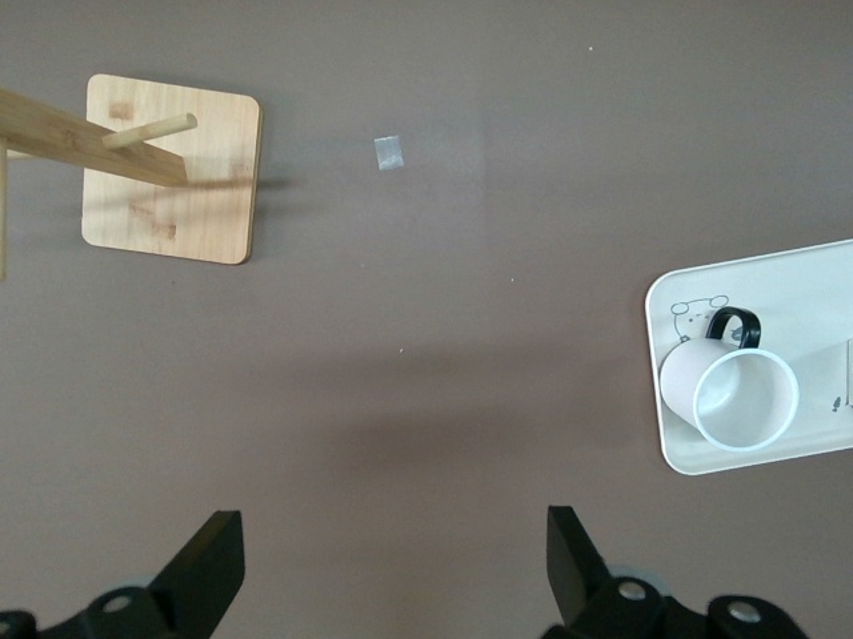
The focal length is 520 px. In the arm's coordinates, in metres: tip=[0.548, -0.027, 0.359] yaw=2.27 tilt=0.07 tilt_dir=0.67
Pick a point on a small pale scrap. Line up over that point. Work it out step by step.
Small pale scrap: pixel (389, 156)
Where the gripper would land: (421, 328)
Error right in the image ≈ -0.028 m
Error up in the image ≈ 0.170 m
Image right, in the arm's axes = (cos(yaw), sin(yaw)) = (cos(2.27), sin(2.27)) = (-0.644, 0.765)
Image up, in the arm's axes = (-sin(yaw), cos(yaw)) = (-0.765, -0.644)
Move = error right × image right + error up × image up = -0.028 × (-0.644, 0.765) + 0.170 × (-0.765, -0.644) = (-0.112, -0.131) m
Goal = tip + move = (0.548, -0.027) + (-0.112, -0.131) = (0.436, -0.158) m
Length of the move = √((-0.112)² + (-0.131)²) = 0.172 m
Lined up before the move (within 0.02 m)? 0.172 ≥ 0.02, so no
